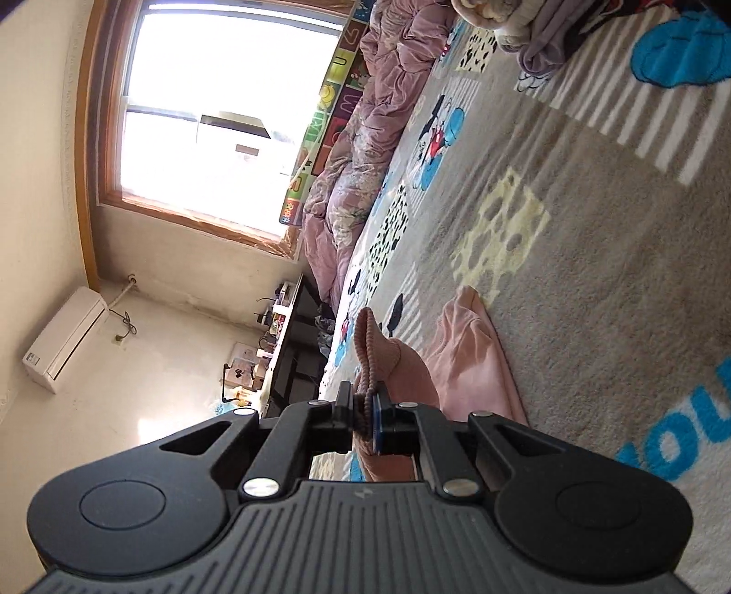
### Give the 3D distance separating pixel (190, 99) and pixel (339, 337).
1.66 m

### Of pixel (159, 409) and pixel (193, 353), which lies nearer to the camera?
pixel (159, 409)

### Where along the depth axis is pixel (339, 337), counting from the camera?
1.09 m

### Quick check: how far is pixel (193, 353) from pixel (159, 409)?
0.51 m

